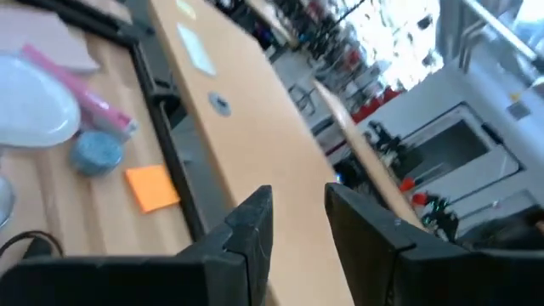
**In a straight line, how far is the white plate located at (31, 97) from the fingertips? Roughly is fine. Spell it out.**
Three hundred sixty-five millimetres.

